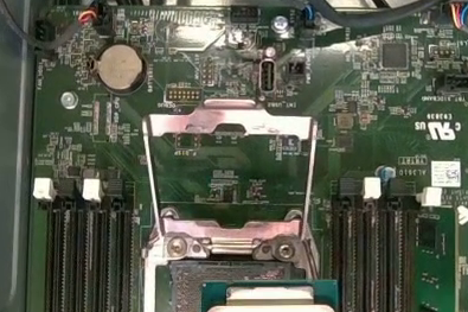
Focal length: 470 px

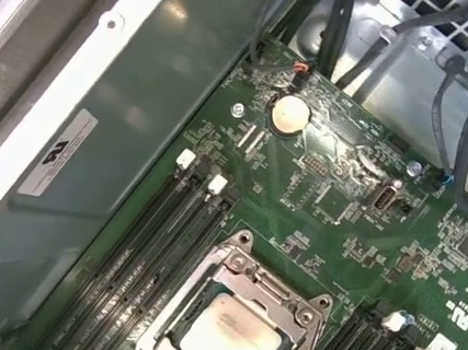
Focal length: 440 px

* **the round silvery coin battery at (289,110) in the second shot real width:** 2.2 centimetres
